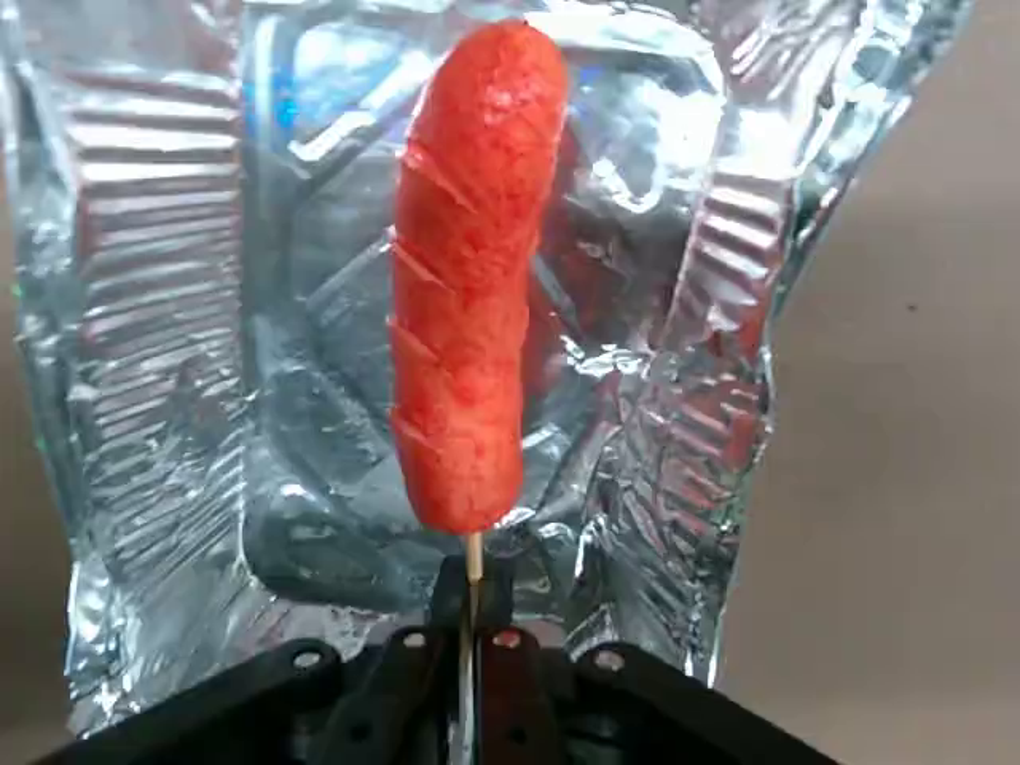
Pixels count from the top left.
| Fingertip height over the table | 1.1 inches |
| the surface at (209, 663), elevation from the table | 0.6 inches |
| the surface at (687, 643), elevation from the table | 0.6 inches |
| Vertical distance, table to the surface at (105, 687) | 1.0 inches |
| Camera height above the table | 6.2 inches |
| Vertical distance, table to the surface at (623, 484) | 0.0 inches |
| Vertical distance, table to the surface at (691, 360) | 0.0 inches |
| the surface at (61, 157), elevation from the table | 0.6 inches |
